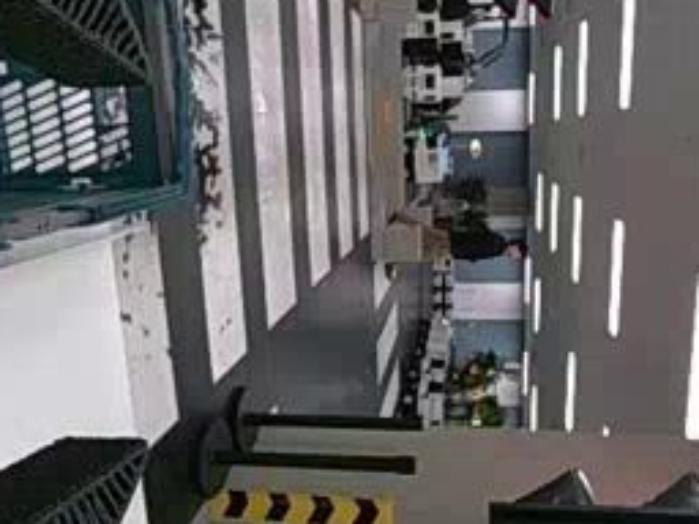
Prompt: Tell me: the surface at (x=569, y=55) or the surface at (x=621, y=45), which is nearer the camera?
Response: The closer one is the surface at (x=621, y=45).

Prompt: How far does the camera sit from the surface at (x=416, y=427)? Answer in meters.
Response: It's roughly 2.77 m from the lens.

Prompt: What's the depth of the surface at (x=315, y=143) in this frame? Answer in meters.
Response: Looks like 4.21 m.

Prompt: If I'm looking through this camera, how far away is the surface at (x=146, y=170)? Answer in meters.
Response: Approximately 0.42 m.

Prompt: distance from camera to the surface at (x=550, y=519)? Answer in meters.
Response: Close to 1.62 m.

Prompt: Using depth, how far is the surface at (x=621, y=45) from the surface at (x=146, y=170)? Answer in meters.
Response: Estimated: 6.56 m.

